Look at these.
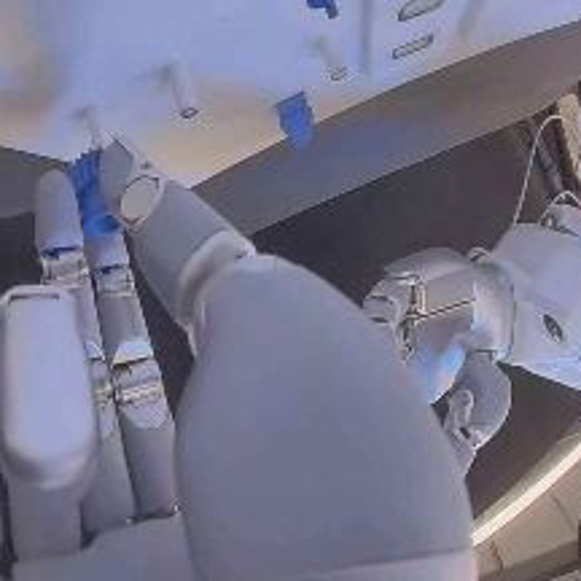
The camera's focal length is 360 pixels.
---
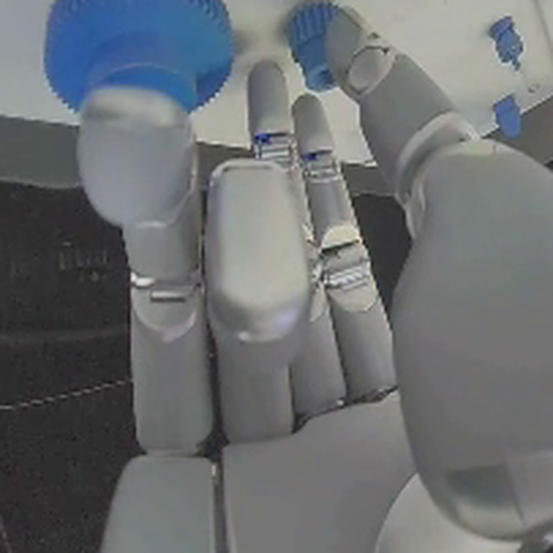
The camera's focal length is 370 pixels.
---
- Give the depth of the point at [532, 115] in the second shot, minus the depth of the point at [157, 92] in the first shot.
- 0.111 m
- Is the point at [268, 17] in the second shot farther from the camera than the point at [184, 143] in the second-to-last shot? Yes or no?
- No
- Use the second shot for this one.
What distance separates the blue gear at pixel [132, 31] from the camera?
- 0.095 m
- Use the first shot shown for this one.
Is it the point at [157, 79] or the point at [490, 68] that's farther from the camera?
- The point at [490, 68]
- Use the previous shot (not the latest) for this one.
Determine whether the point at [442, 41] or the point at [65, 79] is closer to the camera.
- The point at [65, 79]
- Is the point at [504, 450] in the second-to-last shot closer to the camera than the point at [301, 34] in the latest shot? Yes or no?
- No
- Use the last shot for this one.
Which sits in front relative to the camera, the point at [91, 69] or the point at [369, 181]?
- The point at [91, 69]
